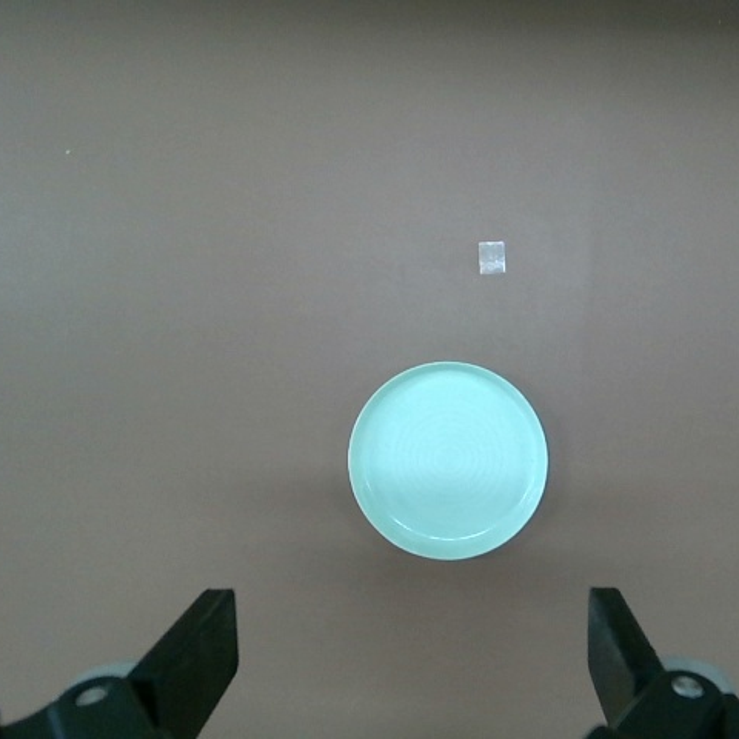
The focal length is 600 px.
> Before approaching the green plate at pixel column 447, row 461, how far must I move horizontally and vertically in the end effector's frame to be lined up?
right: 6 millimeters, then down: 53 millimeters
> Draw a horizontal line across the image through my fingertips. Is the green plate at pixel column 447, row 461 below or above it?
above
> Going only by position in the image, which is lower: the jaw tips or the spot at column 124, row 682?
the spot at column 124, row 682
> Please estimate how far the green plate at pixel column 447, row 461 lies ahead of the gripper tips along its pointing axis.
approximately 398 millimeters
